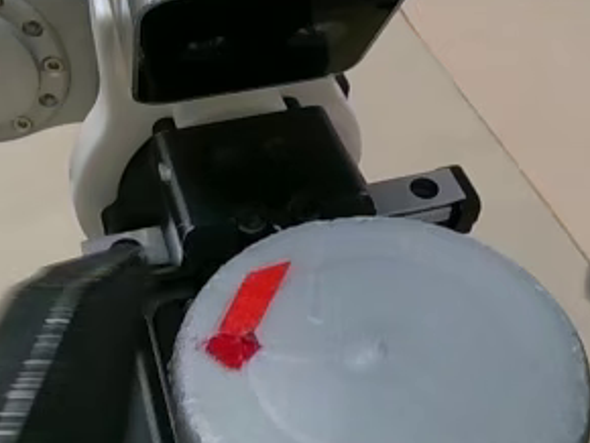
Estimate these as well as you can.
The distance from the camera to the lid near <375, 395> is 8.9 cm.
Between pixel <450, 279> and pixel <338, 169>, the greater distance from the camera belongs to pixel <338, 169>.
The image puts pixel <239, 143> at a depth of 14.9 cm.
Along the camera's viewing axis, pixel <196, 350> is 9.4 cm out.
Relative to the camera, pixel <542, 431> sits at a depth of 8.6 cm.
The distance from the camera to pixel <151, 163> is 15.8 cm.
